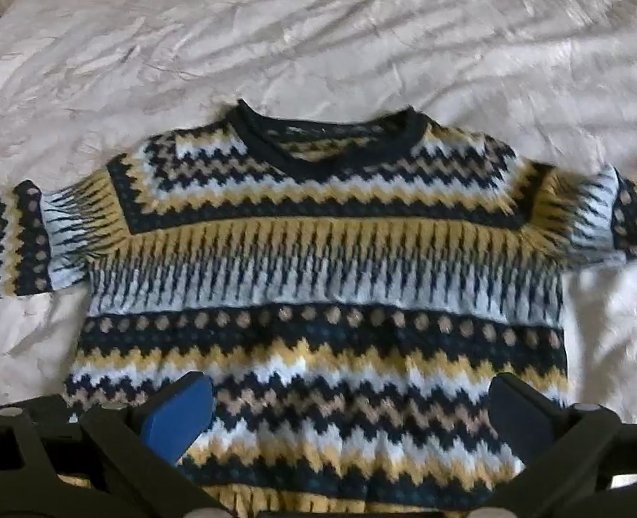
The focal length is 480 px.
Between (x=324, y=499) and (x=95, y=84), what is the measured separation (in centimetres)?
54.0

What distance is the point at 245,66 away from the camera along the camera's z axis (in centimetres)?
51.6

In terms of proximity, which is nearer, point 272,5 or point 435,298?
point 435,298

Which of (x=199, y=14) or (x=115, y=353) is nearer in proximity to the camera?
(x=115, y=353)

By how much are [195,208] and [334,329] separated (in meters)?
0.168

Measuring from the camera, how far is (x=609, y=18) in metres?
0.548

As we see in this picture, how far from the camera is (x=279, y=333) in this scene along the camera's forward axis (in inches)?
12.81

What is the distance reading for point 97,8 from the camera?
2.226 ft

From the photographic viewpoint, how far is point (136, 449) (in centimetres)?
7.6

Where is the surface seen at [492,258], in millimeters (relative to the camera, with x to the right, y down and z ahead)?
(129, -1, 342)

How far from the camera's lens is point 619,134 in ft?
1.344

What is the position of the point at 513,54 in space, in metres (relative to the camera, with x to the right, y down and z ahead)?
(0.223, -0.241, 0.493)

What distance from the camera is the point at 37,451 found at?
0.227 feet

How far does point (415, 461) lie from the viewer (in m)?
0.275

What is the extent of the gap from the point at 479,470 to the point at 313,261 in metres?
0.191

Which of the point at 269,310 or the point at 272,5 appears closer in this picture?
the point at 269,310

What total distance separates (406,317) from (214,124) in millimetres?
272

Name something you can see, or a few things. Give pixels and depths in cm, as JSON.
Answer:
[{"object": "white bedspread", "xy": [412, 39], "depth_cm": 52.1}]
